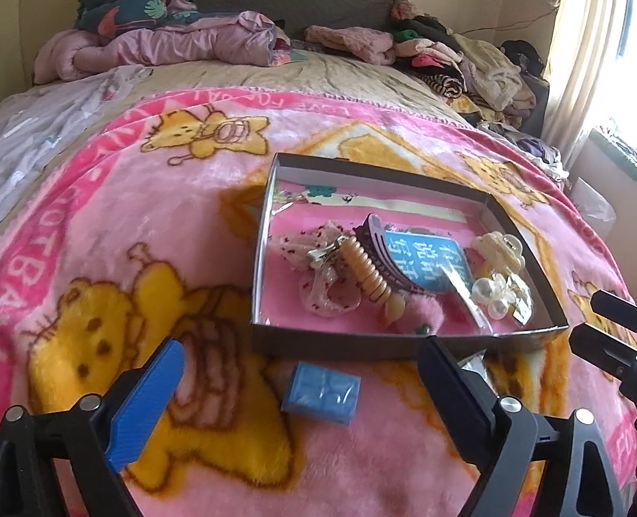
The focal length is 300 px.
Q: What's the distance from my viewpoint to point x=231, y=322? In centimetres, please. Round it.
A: 22
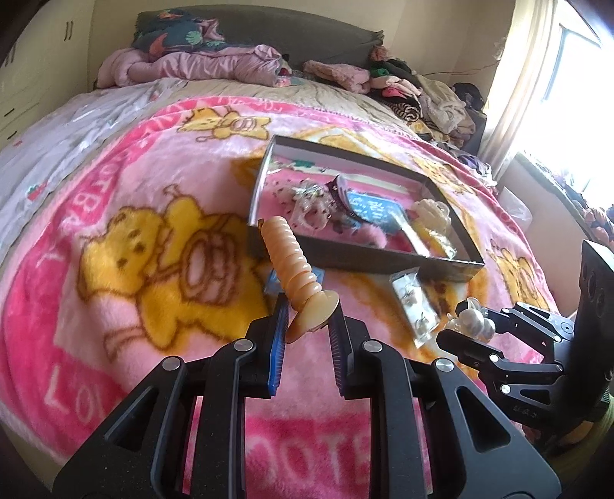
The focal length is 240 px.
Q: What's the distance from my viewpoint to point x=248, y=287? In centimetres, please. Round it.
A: 20
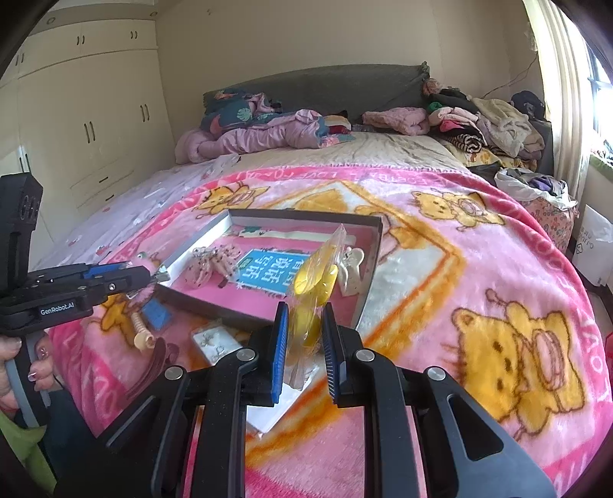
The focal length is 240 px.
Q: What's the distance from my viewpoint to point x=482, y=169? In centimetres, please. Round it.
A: 110
